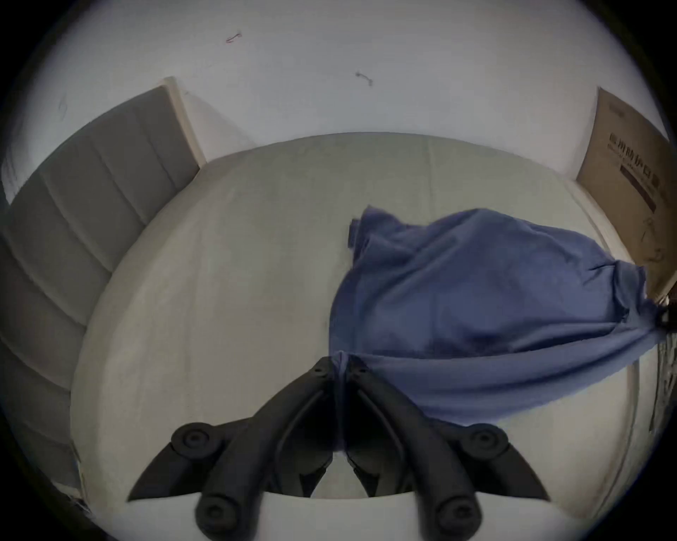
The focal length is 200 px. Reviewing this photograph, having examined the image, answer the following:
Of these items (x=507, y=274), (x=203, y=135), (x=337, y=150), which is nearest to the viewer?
(x=507, y=274)

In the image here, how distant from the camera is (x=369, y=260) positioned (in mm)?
176

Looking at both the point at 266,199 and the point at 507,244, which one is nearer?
the point at 507,244

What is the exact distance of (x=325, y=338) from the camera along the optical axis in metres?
0.155

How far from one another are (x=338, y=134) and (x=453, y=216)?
45.5 cm

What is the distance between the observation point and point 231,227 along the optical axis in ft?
0.856

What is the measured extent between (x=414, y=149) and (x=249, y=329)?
46.2cm

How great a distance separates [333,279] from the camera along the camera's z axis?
18.9 centimetres

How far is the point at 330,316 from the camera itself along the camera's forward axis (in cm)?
16.2

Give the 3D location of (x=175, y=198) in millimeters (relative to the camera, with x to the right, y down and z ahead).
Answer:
(-455, -203, 411)

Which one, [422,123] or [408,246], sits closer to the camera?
[408,246]

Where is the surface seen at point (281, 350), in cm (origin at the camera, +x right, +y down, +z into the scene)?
(-4.7, 6.5, 15.2)

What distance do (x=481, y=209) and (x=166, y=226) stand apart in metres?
0.550

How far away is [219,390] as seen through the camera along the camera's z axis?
13.1 cm

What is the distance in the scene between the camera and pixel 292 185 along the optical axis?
311mm

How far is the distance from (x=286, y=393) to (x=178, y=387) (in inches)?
6.20

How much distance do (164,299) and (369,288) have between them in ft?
0.841

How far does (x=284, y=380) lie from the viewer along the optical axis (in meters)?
0.136

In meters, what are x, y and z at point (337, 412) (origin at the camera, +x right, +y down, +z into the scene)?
(-0.001, 0.071, 0.085)

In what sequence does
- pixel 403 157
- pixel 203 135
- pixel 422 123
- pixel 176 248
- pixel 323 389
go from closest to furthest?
pixel 323 389, pixel 176 248, pixel 403 157, pixel 422 123, pixel 203 135

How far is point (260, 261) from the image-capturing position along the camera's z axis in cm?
21.3

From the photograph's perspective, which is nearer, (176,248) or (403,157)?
(176,248)

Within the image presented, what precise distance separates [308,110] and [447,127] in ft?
1.316
